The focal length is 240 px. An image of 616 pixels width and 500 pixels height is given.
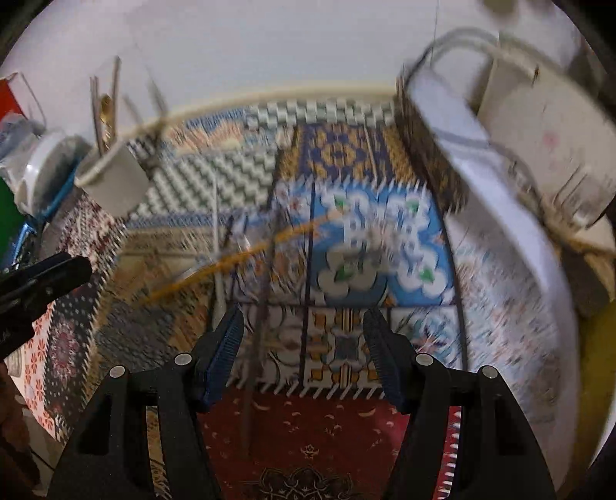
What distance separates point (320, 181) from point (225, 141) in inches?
6.67

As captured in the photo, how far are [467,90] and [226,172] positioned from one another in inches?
16.16

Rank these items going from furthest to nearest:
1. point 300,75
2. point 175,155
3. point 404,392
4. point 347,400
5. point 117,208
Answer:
1. point 175,155
2. point 300,75
3. point 117,208
4. point 347,400
5. point 404,392

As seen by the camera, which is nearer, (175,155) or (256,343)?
(256,343)

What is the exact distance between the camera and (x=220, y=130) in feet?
1.04

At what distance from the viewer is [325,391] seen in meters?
0.16

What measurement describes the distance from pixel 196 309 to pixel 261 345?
71 millimetres

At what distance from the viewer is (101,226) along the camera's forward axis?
27.3 cm

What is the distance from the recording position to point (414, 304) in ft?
0.59

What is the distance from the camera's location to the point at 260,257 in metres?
0.22

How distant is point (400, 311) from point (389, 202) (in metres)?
0.11

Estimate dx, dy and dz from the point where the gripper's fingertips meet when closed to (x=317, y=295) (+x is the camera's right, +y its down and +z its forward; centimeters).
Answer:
(1.2, -0.2, 6.6)

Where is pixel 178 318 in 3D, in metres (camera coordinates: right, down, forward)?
(-0.116, 0.061, 0.197)

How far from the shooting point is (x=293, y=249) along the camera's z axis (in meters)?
0.22

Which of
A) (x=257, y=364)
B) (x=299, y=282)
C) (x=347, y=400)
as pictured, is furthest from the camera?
(x=299, y=282)

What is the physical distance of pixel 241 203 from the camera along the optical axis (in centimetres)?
25.0

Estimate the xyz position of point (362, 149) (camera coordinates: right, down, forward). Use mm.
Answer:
(77, -133, 273)

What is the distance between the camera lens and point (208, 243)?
231 millimetres

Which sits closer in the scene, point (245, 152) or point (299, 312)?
point (299, 312)

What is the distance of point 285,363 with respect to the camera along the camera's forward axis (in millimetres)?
172

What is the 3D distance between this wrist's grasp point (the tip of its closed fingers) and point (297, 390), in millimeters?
75

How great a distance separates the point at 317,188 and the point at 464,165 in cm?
19.1

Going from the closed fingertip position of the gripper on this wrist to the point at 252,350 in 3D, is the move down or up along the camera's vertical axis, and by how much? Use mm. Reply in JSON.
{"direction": "down", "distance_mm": 42}

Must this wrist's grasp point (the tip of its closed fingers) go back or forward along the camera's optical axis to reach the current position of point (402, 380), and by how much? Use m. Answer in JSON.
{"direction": "back", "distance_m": 0.063}

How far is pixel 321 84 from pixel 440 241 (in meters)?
0.28

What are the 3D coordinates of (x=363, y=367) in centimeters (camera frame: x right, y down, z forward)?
(4.8, 8.7, 16.4)
